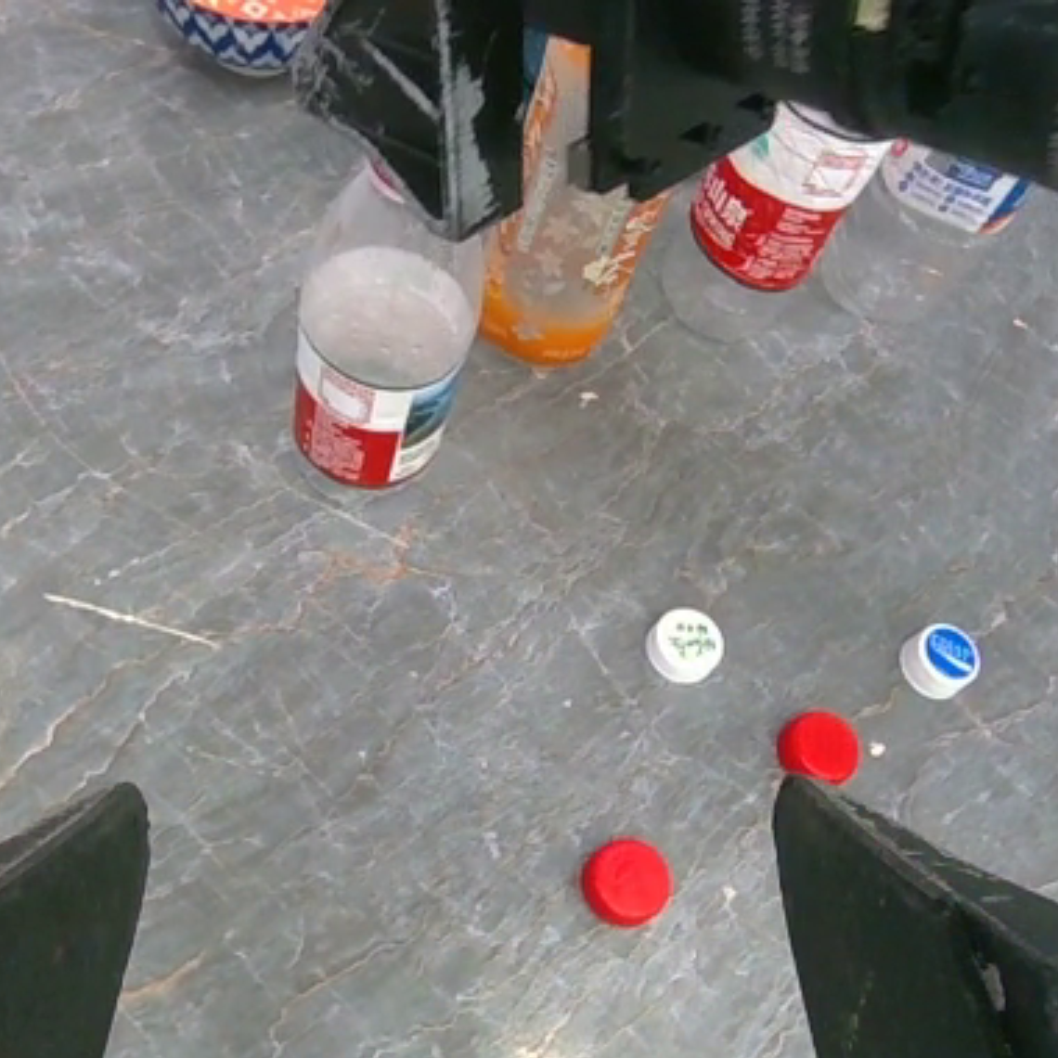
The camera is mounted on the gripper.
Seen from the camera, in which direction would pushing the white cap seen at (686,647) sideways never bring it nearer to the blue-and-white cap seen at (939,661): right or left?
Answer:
left
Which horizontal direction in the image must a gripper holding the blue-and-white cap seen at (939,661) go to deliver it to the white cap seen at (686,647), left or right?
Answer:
left
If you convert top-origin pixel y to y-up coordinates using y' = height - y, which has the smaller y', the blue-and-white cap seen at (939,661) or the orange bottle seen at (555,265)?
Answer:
the blue-and-white cap
